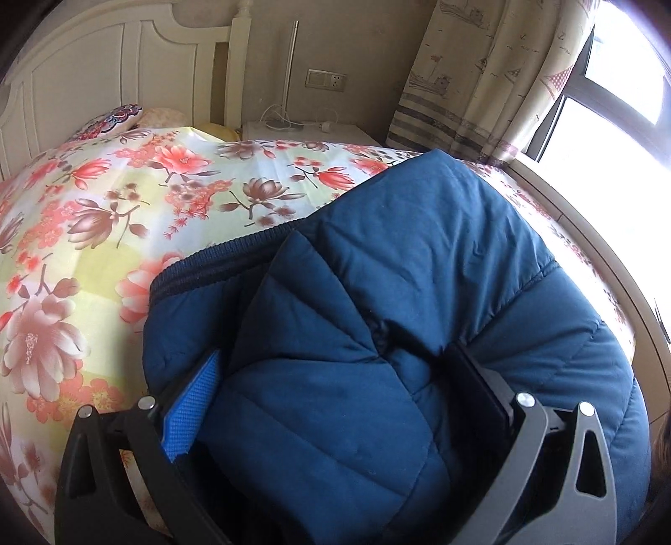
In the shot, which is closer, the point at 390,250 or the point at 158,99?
the point at 390,250

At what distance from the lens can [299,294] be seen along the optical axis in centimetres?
9.7

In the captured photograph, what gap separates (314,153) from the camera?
1.197 ft

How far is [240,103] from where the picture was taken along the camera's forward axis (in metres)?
0.80

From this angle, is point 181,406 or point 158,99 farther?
point 158,99

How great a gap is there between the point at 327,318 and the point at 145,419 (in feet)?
0.24

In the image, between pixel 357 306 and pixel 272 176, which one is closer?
pixel 357 306

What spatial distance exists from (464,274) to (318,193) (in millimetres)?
212

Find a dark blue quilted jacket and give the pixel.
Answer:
(419, 234)

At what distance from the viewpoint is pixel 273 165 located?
1.036ft

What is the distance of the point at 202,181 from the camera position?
0.875ft

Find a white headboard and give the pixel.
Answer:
(105, 75)

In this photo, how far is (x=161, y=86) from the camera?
61.1 centimetres

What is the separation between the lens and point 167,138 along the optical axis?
0.28 metres

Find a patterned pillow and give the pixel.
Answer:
[113, 119]

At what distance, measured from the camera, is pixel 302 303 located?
95 millimetres

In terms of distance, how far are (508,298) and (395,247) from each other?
68mm

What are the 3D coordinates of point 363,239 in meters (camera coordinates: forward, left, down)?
(0.110, -0.013, -0.016)

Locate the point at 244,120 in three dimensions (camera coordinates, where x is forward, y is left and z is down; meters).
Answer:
(0.875, 0.364, -0.637)

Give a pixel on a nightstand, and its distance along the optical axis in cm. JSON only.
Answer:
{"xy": [310, 132], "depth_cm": 86.2}

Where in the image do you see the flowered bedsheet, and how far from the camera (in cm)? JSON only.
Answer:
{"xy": [125, 188], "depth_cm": 19.0}

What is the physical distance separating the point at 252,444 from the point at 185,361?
1.90 inches
